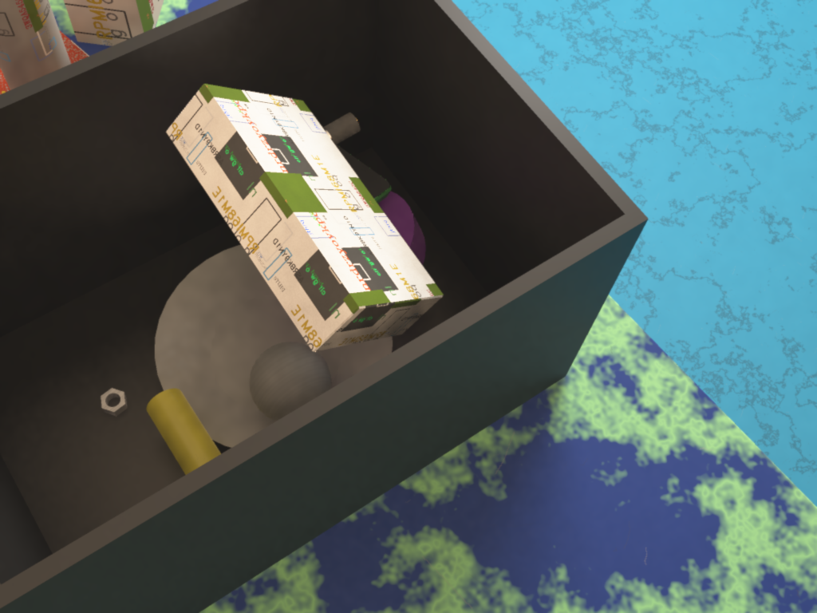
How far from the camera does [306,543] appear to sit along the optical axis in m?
0.663

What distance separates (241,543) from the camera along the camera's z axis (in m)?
0.567

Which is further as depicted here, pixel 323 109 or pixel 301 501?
pixel 323 109

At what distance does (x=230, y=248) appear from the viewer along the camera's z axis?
2.411 ft

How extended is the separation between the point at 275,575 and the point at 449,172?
30.6cm

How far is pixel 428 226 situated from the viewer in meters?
0.783

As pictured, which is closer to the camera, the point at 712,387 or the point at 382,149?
the point at 382,149

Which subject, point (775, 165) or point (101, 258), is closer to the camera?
point (101, 258)

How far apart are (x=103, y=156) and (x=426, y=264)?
0.853 ft

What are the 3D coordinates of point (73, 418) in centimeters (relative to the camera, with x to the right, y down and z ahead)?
(-23.7, 7.9, 69.0)

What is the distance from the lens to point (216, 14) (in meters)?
0.586

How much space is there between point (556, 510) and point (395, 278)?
0.760 feet

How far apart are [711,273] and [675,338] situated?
14.1cm

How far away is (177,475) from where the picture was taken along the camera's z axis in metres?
0.676

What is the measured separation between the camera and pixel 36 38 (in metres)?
0.743

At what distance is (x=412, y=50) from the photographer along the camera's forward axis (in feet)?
2.172

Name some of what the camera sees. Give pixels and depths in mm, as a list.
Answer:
- cylinder [182,429]: 638 mm
- nut [109,397]: 695 mm

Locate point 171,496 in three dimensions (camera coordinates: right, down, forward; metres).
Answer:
(-0.109, 0.087, 0.450)
